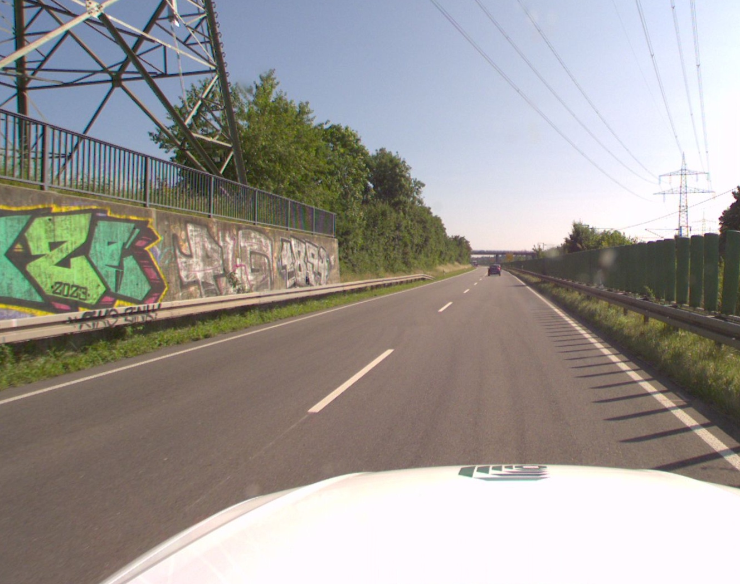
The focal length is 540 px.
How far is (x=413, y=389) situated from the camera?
6693 mm

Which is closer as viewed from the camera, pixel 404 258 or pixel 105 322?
pixel 105 322

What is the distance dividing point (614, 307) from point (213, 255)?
10.8 m

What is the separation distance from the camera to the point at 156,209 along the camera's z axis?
42.9 feet

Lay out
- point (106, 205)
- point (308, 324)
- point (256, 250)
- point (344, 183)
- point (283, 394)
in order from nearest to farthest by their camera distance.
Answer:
point (283, 394) < point (106, 205) < point (308, 324) < point (256, 250) < point (344, 183)

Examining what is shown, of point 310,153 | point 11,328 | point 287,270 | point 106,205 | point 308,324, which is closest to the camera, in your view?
point 11,328

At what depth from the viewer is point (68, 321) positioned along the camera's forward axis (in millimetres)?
9753

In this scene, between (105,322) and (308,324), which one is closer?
(105,322)

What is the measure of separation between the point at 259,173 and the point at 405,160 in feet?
119

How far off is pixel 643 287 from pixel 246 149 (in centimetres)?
1648

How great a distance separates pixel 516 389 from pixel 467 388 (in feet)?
1.95

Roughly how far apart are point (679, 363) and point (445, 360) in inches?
138

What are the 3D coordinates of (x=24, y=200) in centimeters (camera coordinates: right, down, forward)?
(-508, -144, 968)

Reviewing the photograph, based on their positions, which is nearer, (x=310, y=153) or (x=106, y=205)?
(x=106, y=205)

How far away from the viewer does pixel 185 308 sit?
506 inches

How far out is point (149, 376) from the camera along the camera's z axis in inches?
334

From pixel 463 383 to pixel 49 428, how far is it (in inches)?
165

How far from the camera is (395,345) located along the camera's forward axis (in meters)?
10.4

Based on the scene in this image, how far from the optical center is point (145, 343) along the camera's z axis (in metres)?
11.5

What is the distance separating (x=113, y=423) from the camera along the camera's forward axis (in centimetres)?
610

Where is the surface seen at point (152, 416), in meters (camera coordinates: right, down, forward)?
(-2.10, 1.24, 6.29)

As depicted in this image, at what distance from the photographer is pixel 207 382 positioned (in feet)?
26.1

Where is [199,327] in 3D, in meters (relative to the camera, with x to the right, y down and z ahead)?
(-3.66, 0.76, 13.60)
